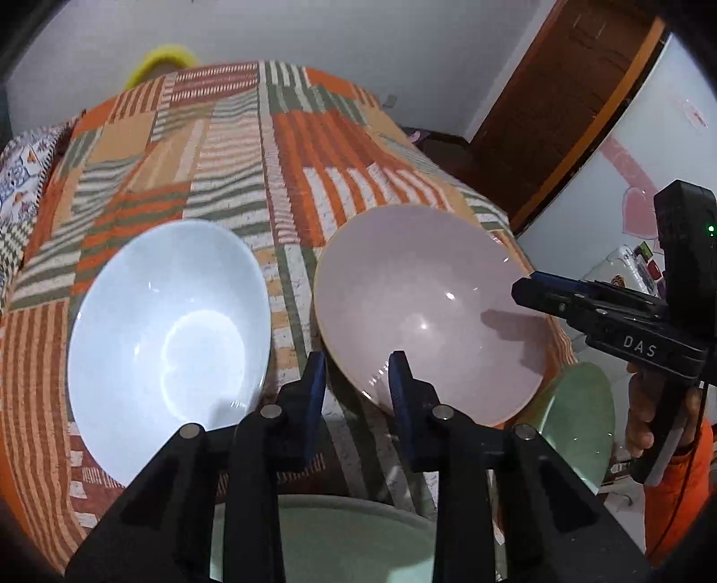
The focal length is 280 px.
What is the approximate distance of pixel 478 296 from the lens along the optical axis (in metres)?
0.194

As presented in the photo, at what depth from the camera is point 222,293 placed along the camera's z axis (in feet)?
0.479

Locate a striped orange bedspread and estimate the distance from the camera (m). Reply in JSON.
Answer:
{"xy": [251, 147], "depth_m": 0.280}

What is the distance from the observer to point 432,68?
1266 millimetres

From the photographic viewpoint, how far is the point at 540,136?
1339 millimetres

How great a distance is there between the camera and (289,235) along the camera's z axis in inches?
7.77

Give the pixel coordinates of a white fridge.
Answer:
(628, 179)

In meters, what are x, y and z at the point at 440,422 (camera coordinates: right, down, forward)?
(0.024, 0.039, 0.071)

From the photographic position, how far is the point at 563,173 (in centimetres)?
87.1

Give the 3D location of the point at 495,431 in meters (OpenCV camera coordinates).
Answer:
(0.042, 0.044, 0.070)

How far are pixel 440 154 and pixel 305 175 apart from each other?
1849mm

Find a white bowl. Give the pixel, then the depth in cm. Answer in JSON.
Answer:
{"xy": [166, 341], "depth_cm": 14.5}

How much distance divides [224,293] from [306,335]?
0.055 m

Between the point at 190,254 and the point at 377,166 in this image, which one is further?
the point at 377,166

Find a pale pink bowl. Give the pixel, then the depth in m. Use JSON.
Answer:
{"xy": [426, 313], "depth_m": 0.193}

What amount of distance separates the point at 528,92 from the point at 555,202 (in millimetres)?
1059

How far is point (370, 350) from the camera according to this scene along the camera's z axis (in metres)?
0.161

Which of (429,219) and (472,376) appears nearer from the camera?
(472,376)

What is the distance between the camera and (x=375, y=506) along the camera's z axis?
10.7cm

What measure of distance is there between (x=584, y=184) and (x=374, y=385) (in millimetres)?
1292

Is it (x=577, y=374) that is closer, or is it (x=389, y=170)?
(x=577, y=374)

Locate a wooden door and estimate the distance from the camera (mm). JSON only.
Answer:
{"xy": [560, 102], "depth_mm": 1100}
